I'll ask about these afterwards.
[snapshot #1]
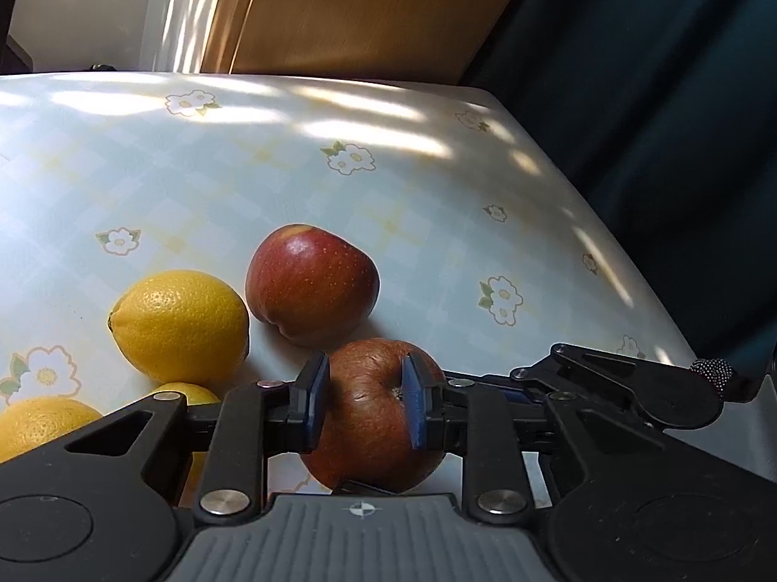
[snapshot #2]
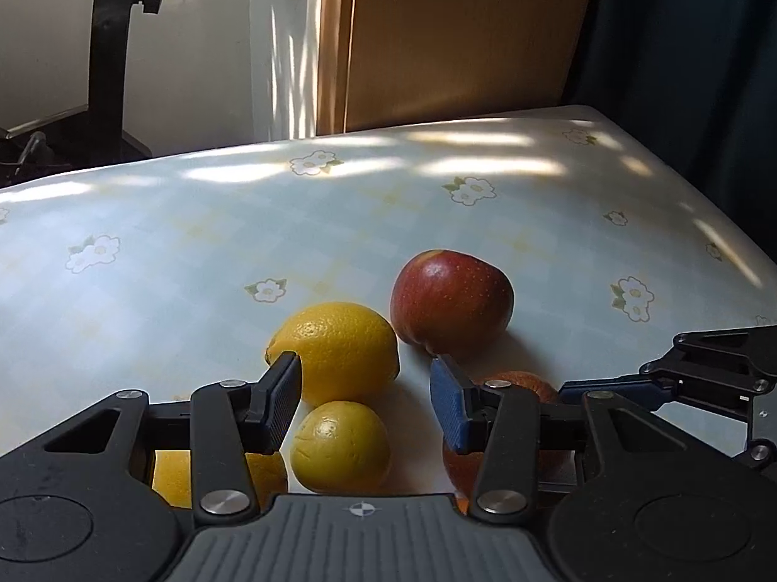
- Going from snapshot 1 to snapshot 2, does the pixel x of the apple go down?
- No
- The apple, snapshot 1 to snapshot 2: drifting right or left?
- Right
